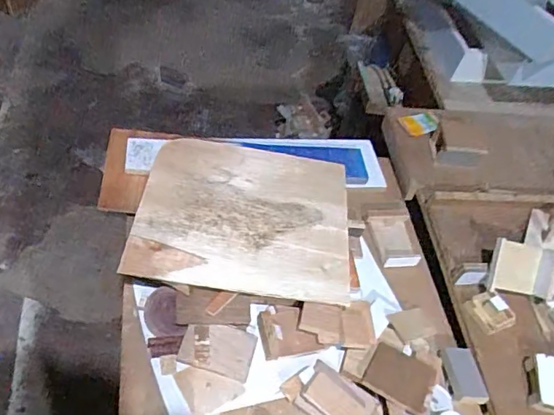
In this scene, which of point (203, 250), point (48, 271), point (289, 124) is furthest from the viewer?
point (289, 124)

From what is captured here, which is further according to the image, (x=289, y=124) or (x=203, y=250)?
(x=289, y=124)

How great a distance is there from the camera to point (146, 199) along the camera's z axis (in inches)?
31.85

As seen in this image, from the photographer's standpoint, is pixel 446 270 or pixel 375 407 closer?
pixel 375 407

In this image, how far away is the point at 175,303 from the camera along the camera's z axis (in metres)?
0.743

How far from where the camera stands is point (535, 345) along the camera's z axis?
0.800 meters

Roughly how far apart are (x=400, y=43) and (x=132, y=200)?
988 millimetres

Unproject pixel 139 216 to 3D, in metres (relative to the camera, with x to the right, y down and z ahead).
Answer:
(-0.214, 0.014, 0.781)

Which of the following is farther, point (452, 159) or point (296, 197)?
point (452, 159)

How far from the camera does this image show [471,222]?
0.963m

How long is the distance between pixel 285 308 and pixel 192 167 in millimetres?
295

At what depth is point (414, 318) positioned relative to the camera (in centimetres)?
82.1

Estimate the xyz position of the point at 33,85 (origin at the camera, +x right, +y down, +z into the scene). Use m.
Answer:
(-0.921, -0.461, 1.890)

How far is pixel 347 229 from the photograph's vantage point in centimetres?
86.8

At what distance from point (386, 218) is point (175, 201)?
38.7 centimetres

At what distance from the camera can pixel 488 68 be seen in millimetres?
1195

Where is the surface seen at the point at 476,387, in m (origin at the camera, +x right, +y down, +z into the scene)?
(0.289, 0.264, 0.757)

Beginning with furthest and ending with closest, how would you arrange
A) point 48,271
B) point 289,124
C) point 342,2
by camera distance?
point 342,2
point 289,124
point 48,271

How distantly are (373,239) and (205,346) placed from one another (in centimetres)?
36.2

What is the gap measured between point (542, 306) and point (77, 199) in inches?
54.46

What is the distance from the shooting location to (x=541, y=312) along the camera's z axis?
0.845 metres

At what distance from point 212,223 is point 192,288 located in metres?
0.119

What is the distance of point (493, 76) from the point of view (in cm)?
121.6
